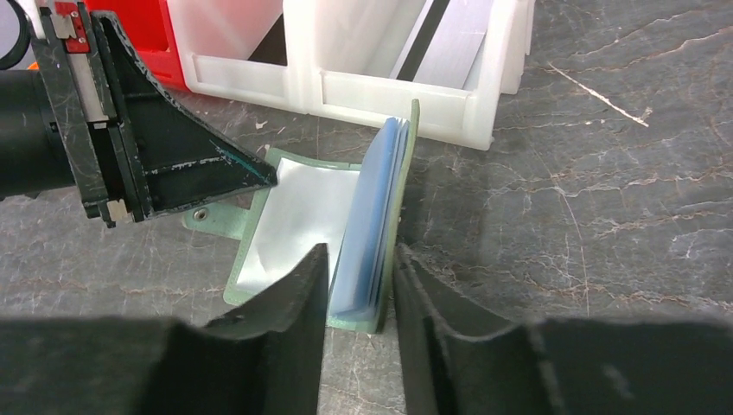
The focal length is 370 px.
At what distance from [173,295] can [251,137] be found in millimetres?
130

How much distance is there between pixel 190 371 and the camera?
35mm

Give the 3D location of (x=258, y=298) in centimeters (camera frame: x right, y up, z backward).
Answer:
(-2.6, -2.2, -9.1)

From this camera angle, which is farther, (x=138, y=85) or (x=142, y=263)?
(x=142, y=263)

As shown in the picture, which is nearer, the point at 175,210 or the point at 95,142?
the point at 95,142

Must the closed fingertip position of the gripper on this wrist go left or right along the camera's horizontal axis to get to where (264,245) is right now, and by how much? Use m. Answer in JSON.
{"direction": "left", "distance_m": 0.063}

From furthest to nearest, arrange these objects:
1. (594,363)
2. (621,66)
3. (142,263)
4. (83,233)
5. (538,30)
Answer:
(83,233), (142,263), (538,30), (621,66), (594,363)

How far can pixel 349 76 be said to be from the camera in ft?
0.731

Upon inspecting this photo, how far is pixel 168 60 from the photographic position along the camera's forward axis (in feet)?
0.986

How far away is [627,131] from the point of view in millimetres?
200

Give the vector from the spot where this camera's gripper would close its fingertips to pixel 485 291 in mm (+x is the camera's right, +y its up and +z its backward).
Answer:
(64, -26, -43)

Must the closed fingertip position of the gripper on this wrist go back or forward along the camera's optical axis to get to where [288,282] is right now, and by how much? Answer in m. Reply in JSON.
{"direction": "back", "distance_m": 0.047}

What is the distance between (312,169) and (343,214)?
43mm

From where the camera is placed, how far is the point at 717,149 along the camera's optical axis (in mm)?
183

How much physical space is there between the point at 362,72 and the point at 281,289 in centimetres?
20.8

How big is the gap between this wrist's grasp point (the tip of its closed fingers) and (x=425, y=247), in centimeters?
7.3

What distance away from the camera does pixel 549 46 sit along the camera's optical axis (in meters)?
0.237

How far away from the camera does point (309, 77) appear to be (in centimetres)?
23.2

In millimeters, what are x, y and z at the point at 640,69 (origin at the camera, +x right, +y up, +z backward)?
(158, 80, -212)

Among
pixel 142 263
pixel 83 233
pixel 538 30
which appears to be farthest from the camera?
pixel 83 233

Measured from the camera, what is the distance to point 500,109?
0.759ft

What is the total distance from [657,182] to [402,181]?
0.138 metres

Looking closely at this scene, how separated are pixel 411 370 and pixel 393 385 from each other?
0.395 ft

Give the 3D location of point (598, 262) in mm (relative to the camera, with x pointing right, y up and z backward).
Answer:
(114, -26, -181)

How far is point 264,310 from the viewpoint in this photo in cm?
8.2

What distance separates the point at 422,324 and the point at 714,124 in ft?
0.695

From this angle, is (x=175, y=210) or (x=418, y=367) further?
(x=175, y=210)
